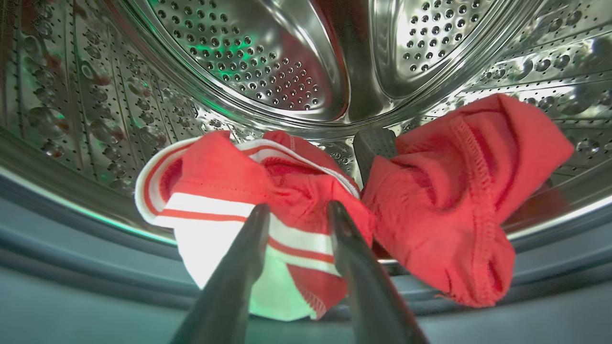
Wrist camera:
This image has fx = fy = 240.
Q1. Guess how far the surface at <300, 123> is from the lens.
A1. around 0.349 m

